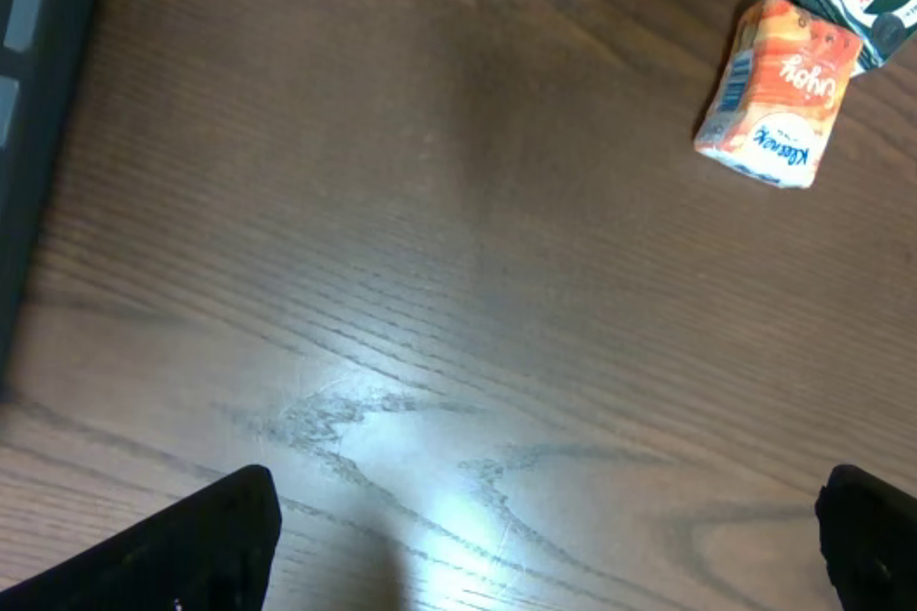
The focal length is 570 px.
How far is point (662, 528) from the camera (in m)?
0.308
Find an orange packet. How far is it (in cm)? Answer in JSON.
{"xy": [766, 131], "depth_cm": 25.1}
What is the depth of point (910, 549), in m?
0.072
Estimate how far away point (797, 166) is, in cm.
25.7
